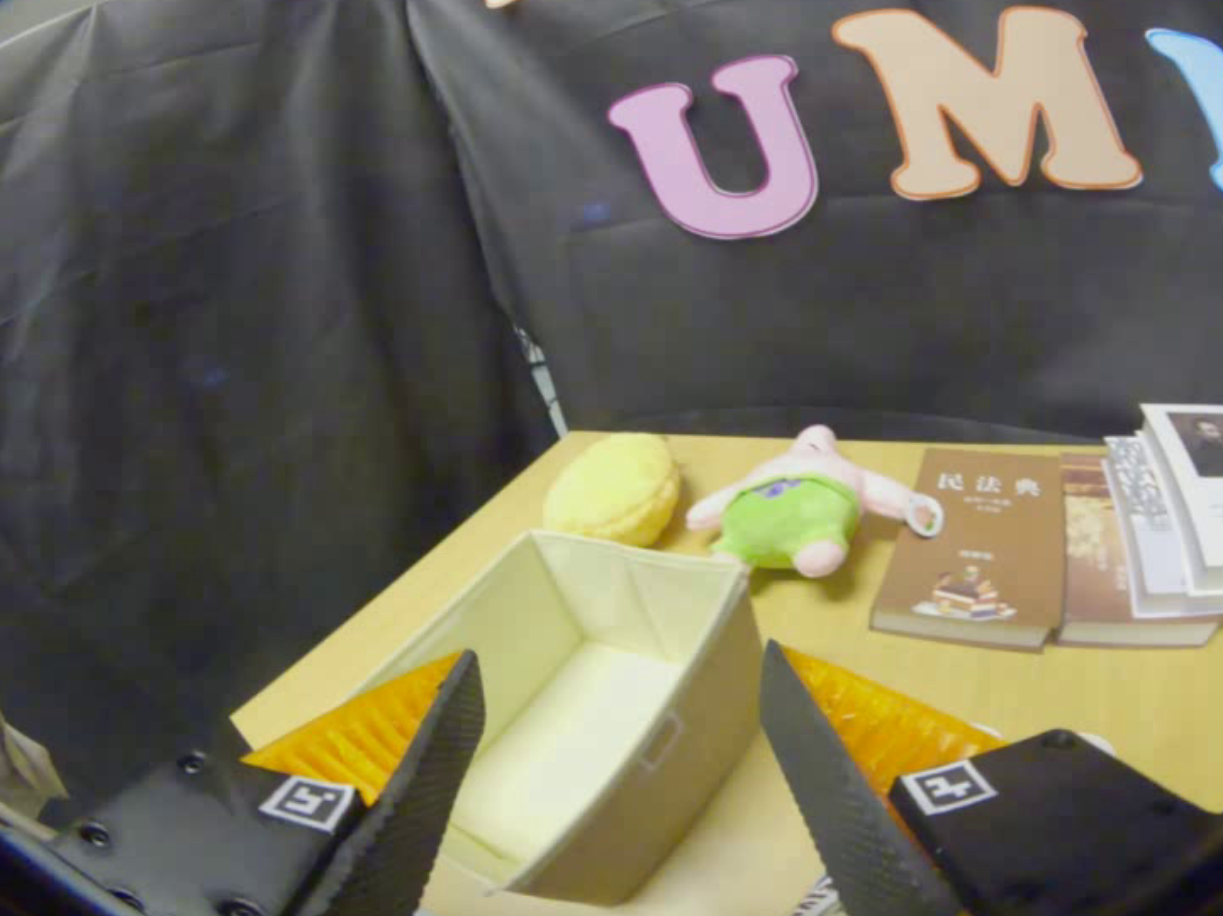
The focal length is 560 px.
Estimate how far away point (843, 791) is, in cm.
7.5
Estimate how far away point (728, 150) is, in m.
0.702
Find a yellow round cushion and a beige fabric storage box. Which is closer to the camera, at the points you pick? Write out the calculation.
Yellow round cushion: pixel (611, 489), depth ≈ 61.9 cm
Beige fabric storage box: pixel (696, 694), depth ≈ 27.8 cm
Depths: 27.8 < 61.9
Answer: beige fabric storage box
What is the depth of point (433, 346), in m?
0.927
